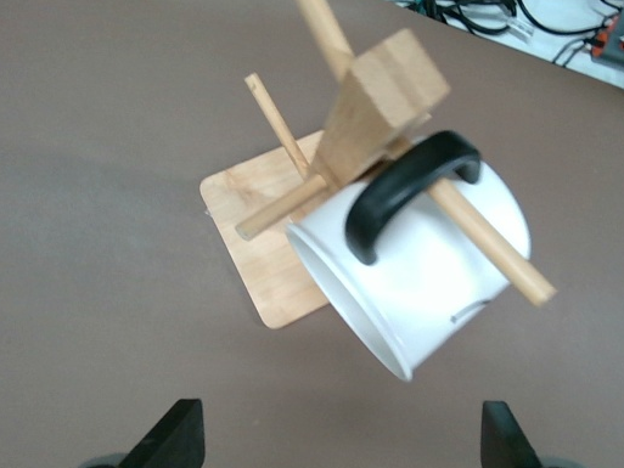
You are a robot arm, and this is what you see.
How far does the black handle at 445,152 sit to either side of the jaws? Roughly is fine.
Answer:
right 0.04m
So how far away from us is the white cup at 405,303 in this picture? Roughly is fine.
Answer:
0.20m
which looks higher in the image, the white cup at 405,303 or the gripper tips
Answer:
the white cup at 405,303
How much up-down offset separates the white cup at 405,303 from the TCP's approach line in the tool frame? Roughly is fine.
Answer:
up 0.04m
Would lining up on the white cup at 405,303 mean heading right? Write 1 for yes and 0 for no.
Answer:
1
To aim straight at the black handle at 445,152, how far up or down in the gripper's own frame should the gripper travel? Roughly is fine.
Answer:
up 0.10m
